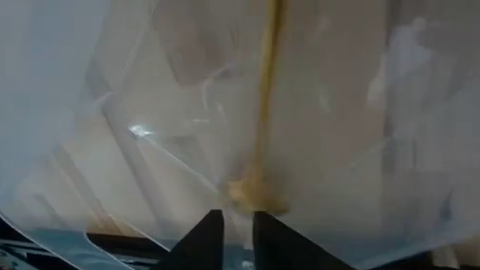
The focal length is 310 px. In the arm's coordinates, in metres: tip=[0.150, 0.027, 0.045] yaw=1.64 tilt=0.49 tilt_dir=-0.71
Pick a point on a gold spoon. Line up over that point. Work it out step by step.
Gold spoon: pixel (267, 105)
Spot straight below the gripper: (280, 136)
Error right in the picture ≈ -0.008 m
Error up in the picture ≈ 0.017 m
Picture right, in the arm's axes = (cos(yaw), sin(yaw)) = (cos(1.64), sin(1.64)) = (-0.069, 0.998)
Picture up, in the arm's axes = (-sin(yaw), cos(yaw)) = (-0.998, -0.069)
Move = error right · picture right + error up · picture up = -0.008 · (-0.069, 0.998) + 0.017 · (-0.998, -0.069) = (-0.016, -0.009) m
Goal = tip + move = (0.150, 0.027) + (-0.016, -0.009) = (0.134, 0.018) m
Length of the move = √((-0.016)² + (-0.009)²) = 0.018 m
Lined up before moving (within 0.02 m)? 0.018 < 0.02, so yes
